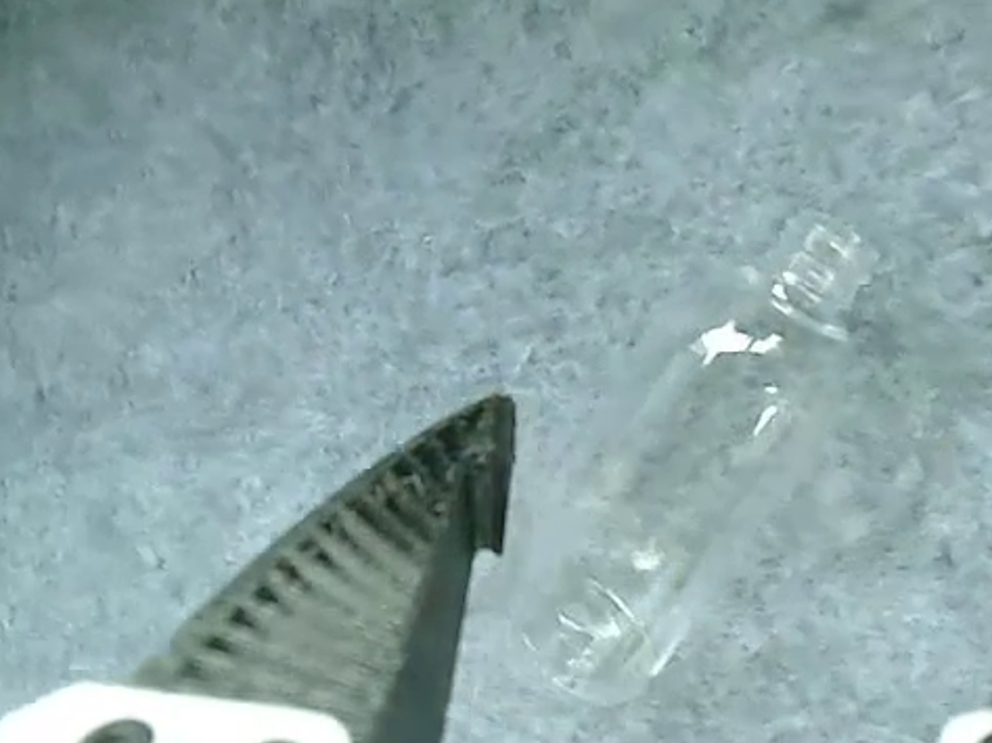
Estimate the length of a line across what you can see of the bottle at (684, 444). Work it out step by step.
True size ≈ 3.5 cm
Edge pixels: (638, 409), (758, 500)
Apparent size = √((758 − 638)² + (500 − 409)²) = 151 px
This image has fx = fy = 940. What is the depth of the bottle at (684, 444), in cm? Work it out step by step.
Depth = focal length × true size / apparent size = 940 × 3.5 / 151 = 21.8 cm
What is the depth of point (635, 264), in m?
0.226
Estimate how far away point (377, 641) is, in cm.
8.5
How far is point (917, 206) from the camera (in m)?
0.196
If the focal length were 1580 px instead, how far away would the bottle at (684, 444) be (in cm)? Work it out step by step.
Depth = focal length × true size / apparent size = 1580 × 3.5 / 151 = 36.6 cm
